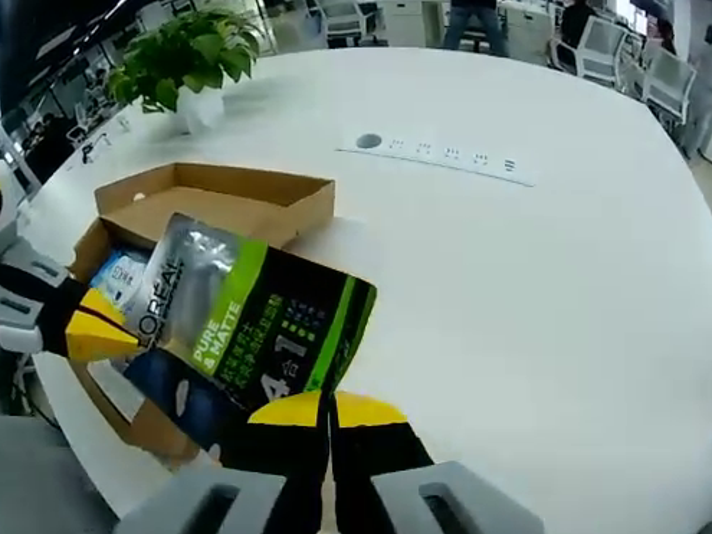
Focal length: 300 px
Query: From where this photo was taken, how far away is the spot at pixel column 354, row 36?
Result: Roughly 248.5 centimeters
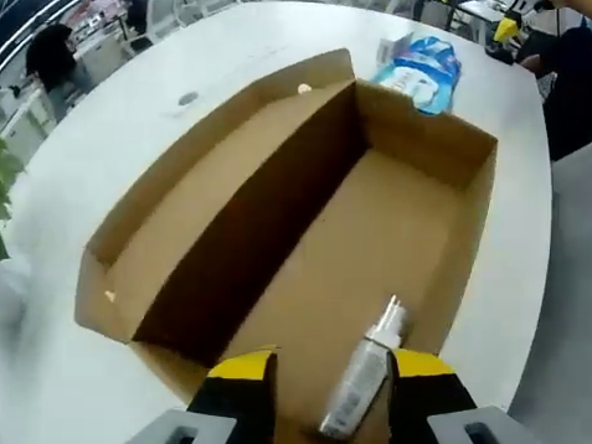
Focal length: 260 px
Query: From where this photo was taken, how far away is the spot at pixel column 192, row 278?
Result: Roughly 16.3 centimeters
